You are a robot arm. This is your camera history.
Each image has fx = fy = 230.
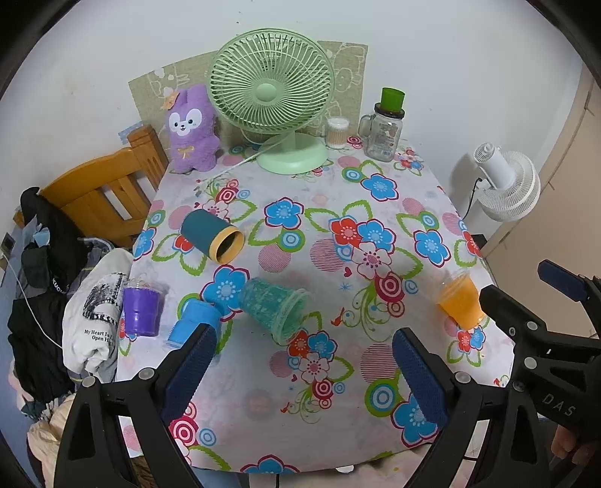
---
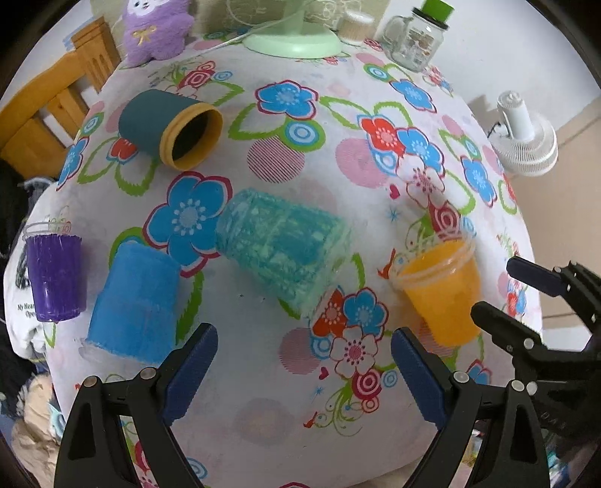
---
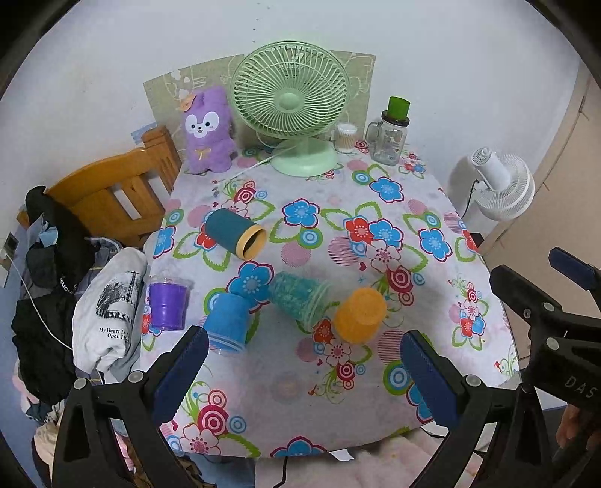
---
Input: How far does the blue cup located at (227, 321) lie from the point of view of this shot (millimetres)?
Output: 293
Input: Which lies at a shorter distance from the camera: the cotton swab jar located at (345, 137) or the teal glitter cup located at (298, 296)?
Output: teal glitter cup
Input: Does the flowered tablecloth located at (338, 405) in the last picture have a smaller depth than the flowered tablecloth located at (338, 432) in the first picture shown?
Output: No.
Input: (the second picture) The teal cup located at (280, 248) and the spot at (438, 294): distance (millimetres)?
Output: 123
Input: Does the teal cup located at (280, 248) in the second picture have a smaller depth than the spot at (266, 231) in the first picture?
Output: Yes.
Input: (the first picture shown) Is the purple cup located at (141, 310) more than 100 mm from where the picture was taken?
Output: Yes.
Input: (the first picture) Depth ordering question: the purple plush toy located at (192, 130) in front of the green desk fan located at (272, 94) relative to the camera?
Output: No.
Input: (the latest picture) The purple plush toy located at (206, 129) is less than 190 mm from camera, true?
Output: No.
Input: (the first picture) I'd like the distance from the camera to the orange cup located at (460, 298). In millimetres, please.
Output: 277
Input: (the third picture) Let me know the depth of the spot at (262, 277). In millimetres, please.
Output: 392
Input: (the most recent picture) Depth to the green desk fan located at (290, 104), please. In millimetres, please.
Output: 330
